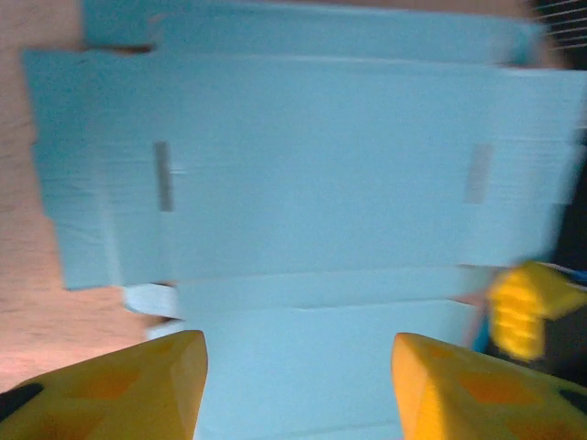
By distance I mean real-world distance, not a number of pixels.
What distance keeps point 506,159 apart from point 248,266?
185 millimetres

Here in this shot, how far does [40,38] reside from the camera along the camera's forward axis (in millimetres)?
166

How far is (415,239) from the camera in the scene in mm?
244

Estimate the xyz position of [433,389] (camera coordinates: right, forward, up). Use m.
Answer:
(0.026, 0.065, -0.031)

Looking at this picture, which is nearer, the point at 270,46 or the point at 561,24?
the point at 270,46

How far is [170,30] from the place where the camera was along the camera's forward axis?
0.601 feet

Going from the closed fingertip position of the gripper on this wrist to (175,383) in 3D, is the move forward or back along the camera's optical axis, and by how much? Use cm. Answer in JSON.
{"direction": "back", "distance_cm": 2.1}

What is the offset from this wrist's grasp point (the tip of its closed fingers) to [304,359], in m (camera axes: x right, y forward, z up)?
(0.007, 0.169, -0.069)

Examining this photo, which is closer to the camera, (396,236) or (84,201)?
(84,201)

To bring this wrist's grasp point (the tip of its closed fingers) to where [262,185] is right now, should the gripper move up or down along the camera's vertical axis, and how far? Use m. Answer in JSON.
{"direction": "up", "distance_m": 0.055}

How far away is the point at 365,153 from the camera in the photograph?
0.712 feet

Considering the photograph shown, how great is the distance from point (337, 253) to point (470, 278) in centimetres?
11.1

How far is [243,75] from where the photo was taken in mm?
196

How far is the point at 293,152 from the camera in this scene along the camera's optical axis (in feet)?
0.695

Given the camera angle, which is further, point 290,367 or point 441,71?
point 290,367

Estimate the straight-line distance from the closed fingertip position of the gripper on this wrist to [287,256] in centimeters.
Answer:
13.7

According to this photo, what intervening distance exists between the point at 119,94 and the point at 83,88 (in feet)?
0.055

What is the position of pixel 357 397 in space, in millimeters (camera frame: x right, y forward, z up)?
(52, 287, -144)

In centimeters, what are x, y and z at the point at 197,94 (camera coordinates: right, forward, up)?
(-5.2, 19.3, 6.8)

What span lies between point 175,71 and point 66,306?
5.79 inches

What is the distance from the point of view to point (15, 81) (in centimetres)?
16.5

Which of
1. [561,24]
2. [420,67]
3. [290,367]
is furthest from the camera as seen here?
[561,24]

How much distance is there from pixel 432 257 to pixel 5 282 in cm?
25.8

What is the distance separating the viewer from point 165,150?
197mm

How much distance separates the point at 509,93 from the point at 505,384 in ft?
0.703

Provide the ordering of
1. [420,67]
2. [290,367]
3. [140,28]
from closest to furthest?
[140,28], [420,67], [290,367]

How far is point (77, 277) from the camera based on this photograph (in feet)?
0.668
